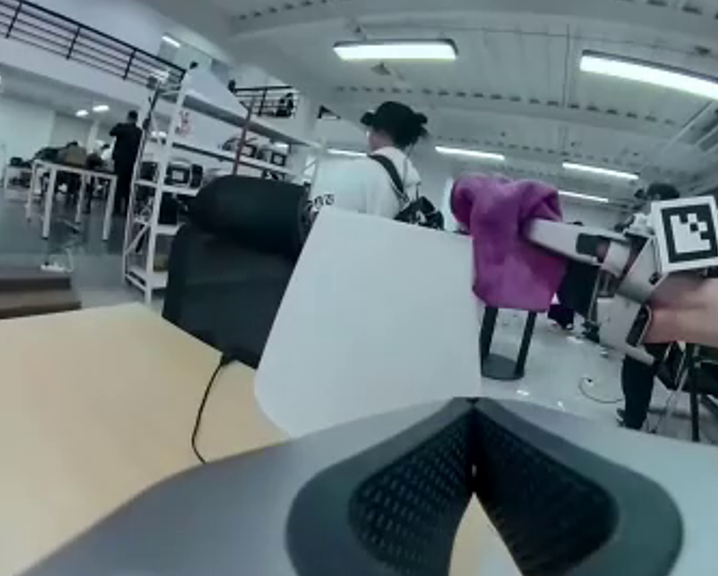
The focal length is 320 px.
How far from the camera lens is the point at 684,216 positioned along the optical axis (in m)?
0.182

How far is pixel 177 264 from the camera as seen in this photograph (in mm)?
932

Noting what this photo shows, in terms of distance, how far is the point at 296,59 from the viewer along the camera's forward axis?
353.7 centimetres

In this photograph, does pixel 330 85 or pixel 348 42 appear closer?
pixel 348 42

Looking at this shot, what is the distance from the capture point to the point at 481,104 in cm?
331.4

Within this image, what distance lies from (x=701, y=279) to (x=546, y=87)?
3.502m

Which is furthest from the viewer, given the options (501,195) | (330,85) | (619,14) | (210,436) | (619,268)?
(330,85)

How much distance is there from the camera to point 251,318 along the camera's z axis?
0.836 m

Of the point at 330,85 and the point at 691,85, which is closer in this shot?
the point at 691,85

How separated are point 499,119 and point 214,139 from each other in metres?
3.285

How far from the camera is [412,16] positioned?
195.9cm

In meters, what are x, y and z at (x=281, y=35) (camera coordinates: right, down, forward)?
(-1.000, -2.583, 2.982)

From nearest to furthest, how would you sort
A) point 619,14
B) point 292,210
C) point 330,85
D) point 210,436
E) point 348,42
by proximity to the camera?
point 210,436
point 292,210
point 619,14
point 348,42
point 330,85

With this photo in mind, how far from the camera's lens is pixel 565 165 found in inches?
143.52

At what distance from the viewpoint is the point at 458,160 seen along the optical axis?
4194 mm

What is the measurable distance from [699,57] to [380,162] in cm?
254.9

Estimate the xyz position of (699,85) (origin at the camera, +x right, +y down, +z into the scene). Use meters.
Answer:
(2.140, -1.316, 1.092)

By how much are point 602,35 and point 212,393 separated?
2.957 m

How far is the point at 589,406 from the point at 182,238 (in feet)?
9.209

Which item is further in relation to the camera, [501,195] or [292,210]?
[292,210]

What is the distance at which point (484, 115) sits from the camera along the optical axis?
3533 mm

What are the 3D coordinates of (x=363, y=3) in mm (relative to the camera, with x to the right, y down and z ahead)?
(-131, -2279, 2133)

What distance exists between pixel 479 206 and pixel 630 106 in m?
3.650
